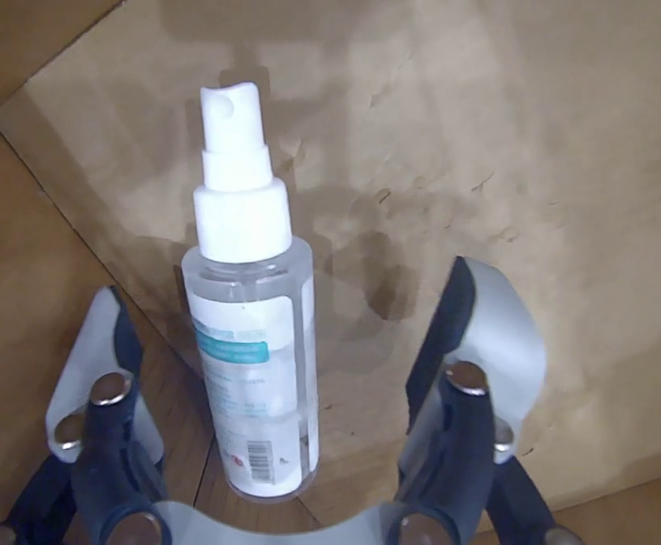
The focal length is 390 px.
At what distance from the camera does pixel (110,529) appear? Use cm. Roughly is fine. 6 cm.
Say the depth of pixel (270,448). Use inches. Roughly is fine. 5 in.
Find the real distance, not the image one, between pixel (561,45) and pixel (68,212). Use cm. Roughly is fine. 17 cm.
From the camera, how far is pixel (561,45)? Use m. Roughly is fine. 0.12 m.
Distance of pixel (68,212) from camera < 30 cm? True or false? True.
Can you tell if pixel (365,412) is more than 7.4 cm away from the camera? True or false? True.
